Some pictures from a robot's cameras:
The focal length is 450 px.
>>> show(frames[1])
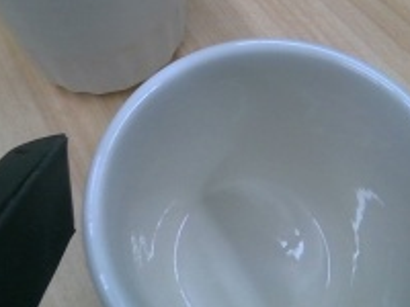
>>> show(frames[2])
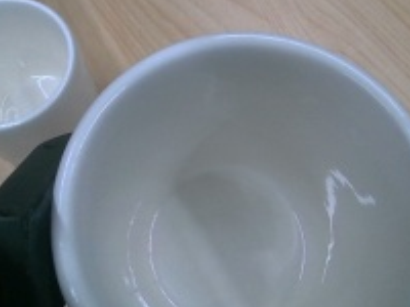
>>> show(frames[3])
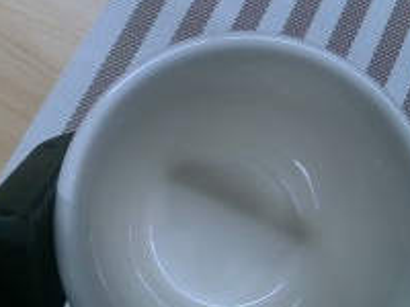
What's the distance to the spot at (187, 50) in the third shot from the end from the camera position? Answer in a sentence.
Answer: The estimated depth of the spot at (187, 50) in the third shot from the end from the camera is 166 mm.
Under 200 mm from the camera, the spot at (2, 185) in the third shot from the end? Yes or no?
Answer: Yes
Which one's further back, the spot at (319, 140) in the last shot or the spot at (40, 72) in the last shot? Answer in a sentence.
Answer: Of the pair the spot at (319, 140) in the last shot and the spot at (40, 72) in the last shot, the one farther out is the spot at (40, 72) in the last shot.
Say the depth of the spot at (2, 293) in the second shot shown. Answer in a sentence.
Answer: The distance between the lens and the spot at (2, 293) in the second shot shown is 69 mm.
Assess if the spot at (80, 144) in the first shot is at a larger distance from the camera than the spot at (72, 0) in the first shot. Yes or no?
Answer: Yes
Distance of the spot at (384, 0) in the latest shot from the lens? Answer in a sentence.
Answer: From where the picture was taken, the spot at (384, 0) in the latest shot is about 221 mm away.
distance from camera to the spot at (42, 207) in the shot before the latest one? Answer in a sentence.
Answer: The scene depth at the spot at (42, 207) in the shot before the latest one is 72 mm.
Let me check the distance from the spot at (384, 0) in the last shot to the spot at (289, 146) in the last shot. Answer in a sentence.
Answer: The estimated distance from the spot at (289, 146) in the last shot to the spot at (384, 0) in the last shot is 167 mm.
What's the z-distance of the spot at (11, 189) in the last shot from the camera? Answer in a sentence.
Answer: The distance from the camera to the spot at (11, 189) in the last shot comes out to 74 mm.
